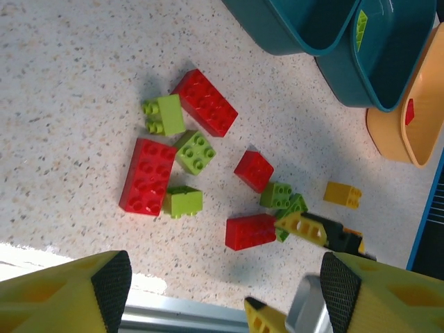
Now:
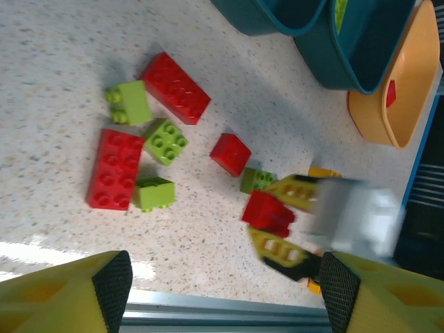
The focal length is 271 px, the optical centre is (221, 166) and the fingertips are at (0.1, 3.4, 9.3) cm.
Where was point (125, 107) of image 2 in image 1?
[162, 118]
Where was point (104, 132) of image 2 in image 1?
[140, 141]
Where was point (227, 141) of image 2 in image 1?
[251, 158]
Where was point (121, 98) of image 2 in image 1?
[158, 110]
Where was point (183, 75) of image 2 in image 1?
[213, 91]
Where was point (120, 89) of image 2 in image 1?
[158, 101]
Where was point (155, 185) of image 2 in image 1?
[185, 193]
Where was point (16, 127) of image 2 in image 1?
[64, 134]
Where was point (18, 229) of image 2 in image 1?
[59, 229]
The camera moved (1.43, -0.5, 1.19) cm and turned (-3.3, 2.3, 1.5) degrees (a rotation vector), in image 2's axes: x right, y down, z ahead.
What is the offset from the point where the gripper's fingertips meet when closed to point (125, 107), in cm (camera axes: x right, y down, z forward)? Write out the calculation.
Same point in image 1: (162, 118)
Lens distortion: small
Corrected for the turn = (162, 118) rotated by (3.3, -2.3, -1.5) degrees = (148, 103)
Parallax in x = 148 - 125 = 23 px
Pixels from centre = 148 - 221 = -73 px
Depth = (focal length · move right - pixels from centre · move ahead) / parallax = (271 · 1.43 - (-73) · 1.19) / 23 = (387.53 - (-86.87)) / 23 = 474.4 / 23 = 20.6 cm
Right of the camera = (x - centre x) · depth / focal length = (125 - 221) · 20.6 / 271 = -7.3 cm
Down from the camera = (y - centre y) · depth / focal length = (107 - 166) · 20.6 / 271 = -4.5 cm
Offset = (right, down, depth) - fingertips = (-7.3, -4.5, 20.6) - (0.1, 3.4, 9.3) = (-7.4, -7.9, 11.3) cm
If I closed now, would that point be between the fingertips? no
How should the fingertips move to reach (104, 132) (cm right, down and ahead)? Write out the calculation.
Same point in image 1: (140, 141)
Lens distortion: small
Corrected for the turn = (140, 141) rotated by (3.3, -2.3, -1.5) degrees = (127, 127)
Parallax in x = 127 - 104 = 23 px
Pixels from centre = 127 - 221 = -94 px
Depth = (focal length · move right - pixels from centre · move ahead) / parallax = (271 · 1.43 - (-94) · 1.19) / 23 = (387.53 - (-111.86)) / 23 = 499.39 / 23 = 21.7 cm
Right of the camera = (x - centre x) · depth / focal length = (104 - 221) · 21.7 / 271 = -9.4 cm
Down from the camera = (y - centre y) · depth / focal length = (132 - 166) · 21.7 / 271 = -2.7 cm
Offset = (right, down, depth) - fingertips = (-9.4, -2.7, 21.7) - (0.1, 3.4, 9.3) = (-9.5, -6.1, 12.4) cm
If I closed now, would that point be between the fingertips? no
